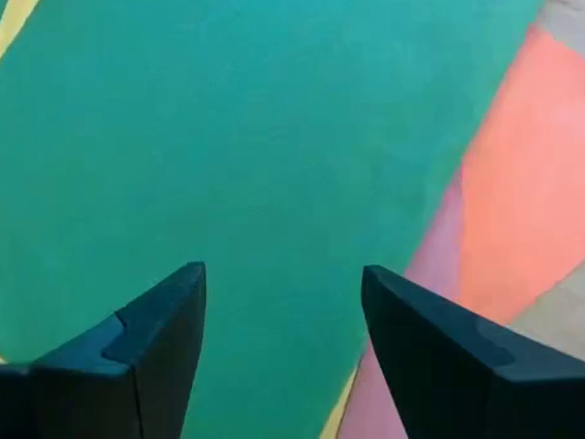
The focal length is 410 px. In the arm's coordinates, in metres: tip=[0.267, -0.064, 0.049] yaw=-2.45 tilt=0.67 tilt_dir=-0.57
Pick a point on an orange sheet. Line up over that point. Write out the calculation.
Orange sheet: pixel (560, 157)
Going straight down, the gripper lands at: (309, 297)
Offset right in the picture ≈ 0.097 m
Offset up in the picture ≈ 0.051 m
Picture right, in the arm's axes = (cos(yaw), sin(yaw)) = (cos(-2.45), sin(-2.45)) = (-0.770, -0.638)
Picture up, in the arm's axes = (-sin(yaw), cos(yaw)) = (0.638, -0.770)
Move = offset right × picture right + offset up × picture up = 0.097 × (-0.770, -0.638) + 0.051 × (0.638, -0.770) = (-0.042, -0.101) m
Target = tip + move = (0.267, -0.064) + (-0.042, -0.101) = (0.225, -0.165) m
Distance to move = √((-0.042)² + (-0.101)²) = 0.109 m
Already lined up (within 0.02 m)? 0.109 ≥ 0.02, so no
